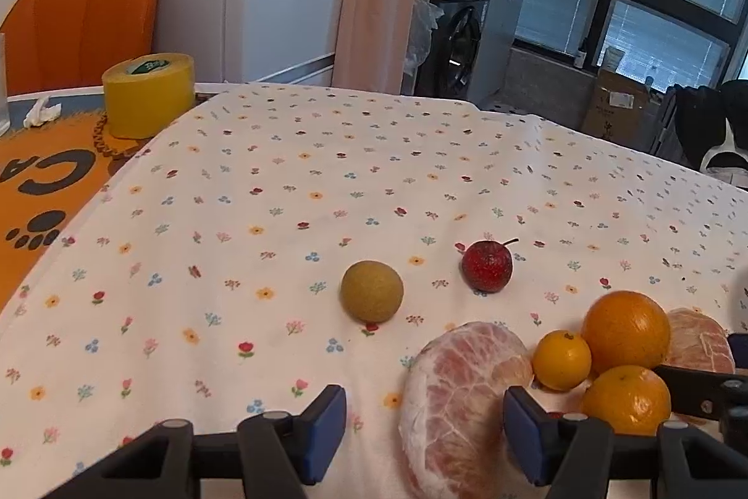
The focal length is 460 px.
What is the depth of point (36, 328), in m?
0.151
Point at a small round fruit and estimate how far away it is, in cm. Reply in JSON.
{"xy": [560, 360], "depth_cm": 18.1}
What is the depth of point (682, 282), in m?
0.272
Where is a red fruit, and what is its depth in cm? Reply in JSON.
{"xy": [488, 266], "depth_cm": 22.3}
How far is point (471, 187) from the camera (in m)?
0.304
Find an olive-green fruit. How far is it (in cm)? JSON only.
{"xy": [371, 290], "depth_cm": 19.2}
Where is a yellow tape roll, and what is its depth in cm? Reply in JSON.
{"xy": [148, 89], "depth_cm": 27.8}
